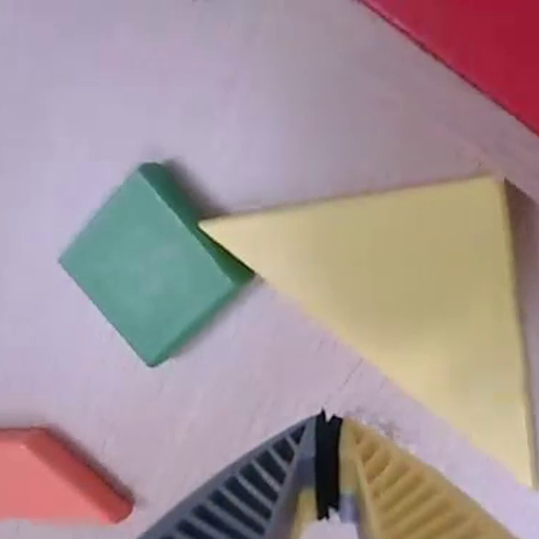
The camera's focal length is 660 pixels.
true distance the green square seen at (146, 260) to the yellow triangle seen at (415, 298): 6.5 cm.
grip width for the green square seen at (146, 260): 3.7 cm.
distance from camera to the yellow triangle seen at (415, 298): 14.8 cm.
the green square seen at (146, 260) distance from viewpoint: 15.7 cm.
